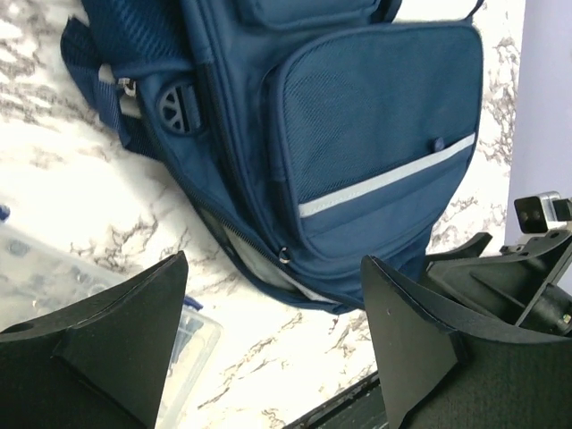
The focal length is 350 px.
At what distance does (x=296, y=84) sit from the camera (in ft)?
0.681

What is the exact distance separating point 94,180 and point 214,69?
0.103m

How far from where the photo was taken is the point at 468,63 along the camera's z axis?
31.8 cm

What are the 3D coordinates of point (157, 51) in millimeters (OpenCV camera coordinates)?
(-71, -90, 187)

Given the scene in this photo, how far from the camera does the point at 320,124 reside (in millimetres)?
227

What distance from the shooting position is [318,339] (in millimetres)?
376

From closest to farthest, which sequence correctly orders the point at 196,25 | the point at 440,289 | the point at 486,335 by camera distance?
the point at 486,335 → the point at 196,25 → the point at 440,289

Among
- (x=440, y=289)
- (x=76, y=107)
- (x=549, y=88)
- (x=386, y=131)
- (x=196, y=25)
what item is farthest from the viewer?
(x=549, y=88)

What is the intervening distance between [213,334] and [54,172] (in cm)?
16.5

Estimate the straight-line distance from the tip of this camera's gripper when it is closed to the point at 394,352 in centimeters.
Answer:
6.3

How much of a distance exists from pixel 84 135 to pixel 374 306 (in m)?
0.197

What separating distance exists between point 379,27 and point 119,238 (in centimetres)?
22.7

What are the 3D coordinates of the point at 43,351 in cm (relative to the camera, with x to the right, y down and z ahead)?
(-4.4, 2.4, 6.2)

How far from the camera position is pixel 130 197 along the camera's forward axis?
9.24 inches

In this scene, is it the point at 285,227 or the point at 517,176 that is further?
the point at 517,176

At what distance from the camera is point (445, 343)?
6.9 cm

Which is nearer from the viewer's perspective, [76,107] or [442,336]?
[442,336]

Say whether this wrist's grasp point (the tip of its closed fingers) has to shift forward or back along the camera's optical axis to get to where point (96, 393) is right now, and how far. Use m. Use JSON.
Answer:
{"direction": "back", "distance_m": 0.070}

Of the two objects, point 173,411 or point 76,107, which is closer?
point 76,107

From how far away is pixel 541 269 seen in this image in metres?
0.294

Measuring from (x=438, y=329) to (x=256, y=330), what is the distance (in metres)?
0.264

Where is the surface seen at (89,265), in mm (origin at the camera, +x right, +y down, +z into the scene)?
(-127, 30, 222)

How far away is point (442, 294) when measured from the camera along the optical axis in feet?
1.007

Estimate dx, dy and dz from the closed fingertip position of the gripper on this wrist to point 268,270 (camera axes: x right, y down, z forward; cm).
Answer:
(-0.8, 1.9, 11.0)

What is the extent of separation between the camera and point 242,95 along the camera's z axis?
0.208m

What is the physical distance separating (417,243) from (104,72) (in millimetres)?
285

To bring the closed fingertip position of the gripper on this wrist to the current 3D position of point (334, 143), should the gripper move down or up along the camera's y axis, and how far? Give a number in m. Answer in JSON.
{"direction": "up", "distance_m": 0.070}
